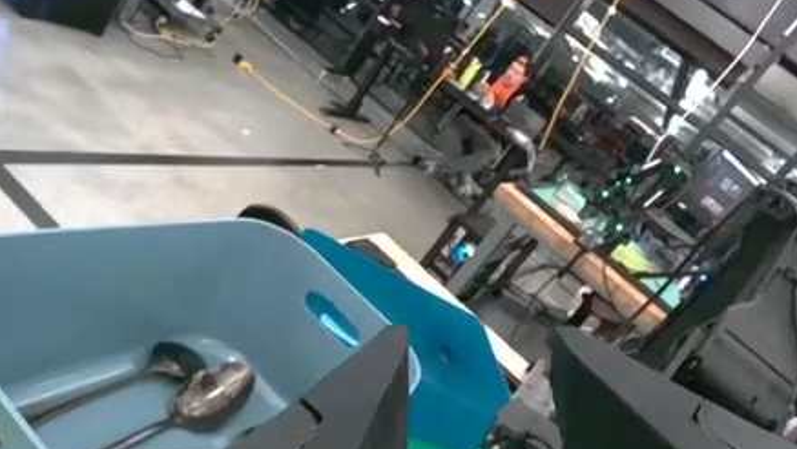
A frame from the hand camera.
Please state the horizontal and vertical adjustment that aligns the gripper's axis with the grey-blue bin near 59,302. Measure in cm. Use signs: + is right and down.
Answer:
-22.1, 8.6
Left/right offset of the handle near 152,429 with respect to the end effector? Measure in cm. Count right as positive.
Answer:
-19.2
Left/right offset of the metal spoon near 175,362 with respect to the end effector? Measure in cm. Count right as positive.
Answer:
-19.8
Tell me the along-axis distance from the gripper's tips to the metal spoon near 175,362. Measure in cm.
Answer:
28.6
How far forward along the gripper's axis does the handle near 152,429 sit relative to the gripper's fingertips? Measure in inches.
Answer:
8.9
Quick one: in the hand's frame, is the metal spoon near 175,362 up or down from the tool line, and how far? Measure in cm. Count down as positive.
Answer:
17.3
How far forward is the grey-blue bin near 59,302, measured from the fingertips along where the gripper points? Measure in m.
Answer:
0.207
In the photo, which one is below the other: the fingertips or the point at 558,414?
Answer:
the point at 558,414
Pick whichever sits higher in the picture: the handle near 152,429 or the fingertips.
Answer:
the fingertips
